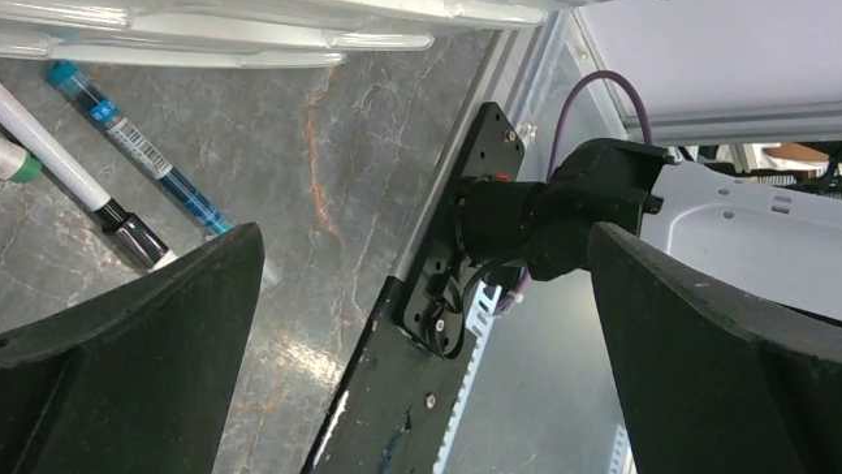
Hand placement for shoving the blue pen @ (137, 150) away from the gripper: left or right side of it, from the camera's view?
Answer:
right
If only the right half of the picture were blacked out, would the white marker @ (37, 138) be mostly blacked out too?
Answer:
no
